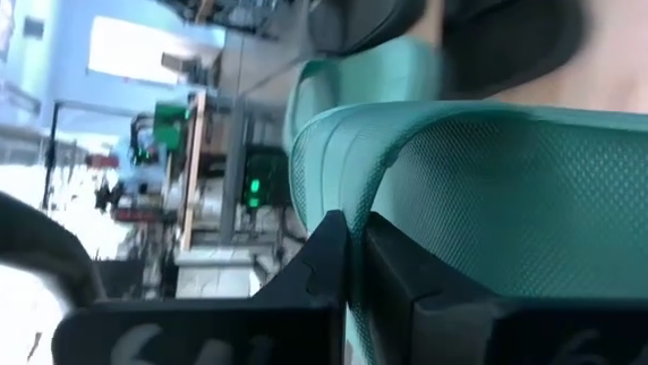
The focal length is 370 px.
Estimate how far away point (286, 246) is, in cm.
317.2
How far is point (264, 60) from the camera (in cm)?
424.6
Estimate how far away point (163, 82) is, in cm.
387.2
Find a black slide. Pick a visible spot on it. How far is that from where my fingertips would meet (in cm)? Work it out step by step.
Where the fingertips would meet: at (356, 229), depth ≈ 11.0 cm
Black slide: at (521, 40), depth ≈ 35.3 cm
Ahead = object depth - fingertip depth = 35.3 - 11.0 = 24.3 cm
Right of the fingertips ≈ 18.4 cm
Down from the fingertips ≈ -14.0 cm
Distance = √(ahead² + right² + down²) = √(24.3² + 18.4² + (-14.0)²) = 33.5 cm
